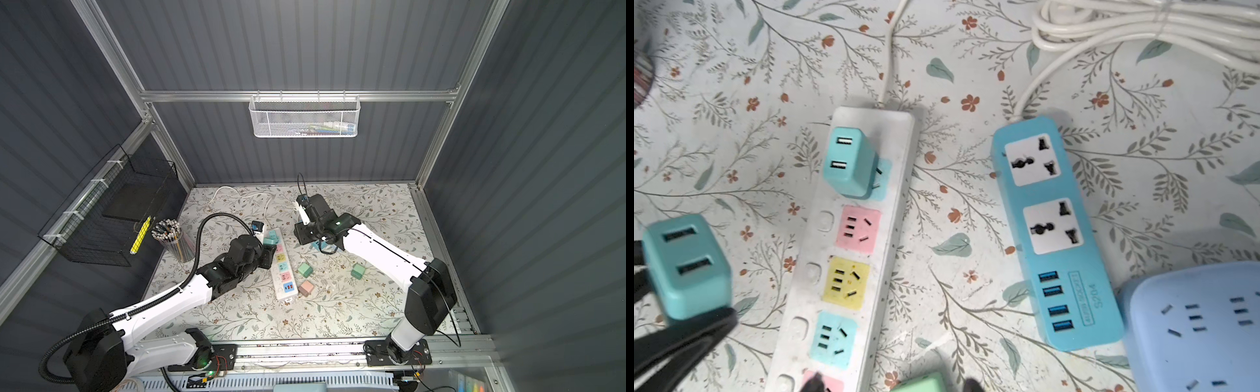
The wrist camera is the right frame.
Prompt: I'd like the distance from the camera to the light blue square socket block at (1233, 358). Give it in centimeters. Digits only.
Response: 23.6

Prompt: What's the z-distance of the surface at (1027, 132) from the camera in centimeters? Digits only.
Response: 28.2

Prompt: So how far is the surface at (676, 225) from the white power strip at (886, 221) in centimeters? Digits only.
Response: 15.6

Prompt: Can you estimate how far the surface at (1215, 134) is from the teal-blue power strip at (1054, 232) in centimeters? Digits only.
Response: 15.0

Prompt: Give me the range from the camera to the teal-blue power strip at (1054, 232). Give it in centimeters. Digits only.
Response: 26.2

Prompt: which of the surface at (676, 225) and the white power strip at (886, 221) does the camera see from farther away
Response: white power strip at (886, 221)

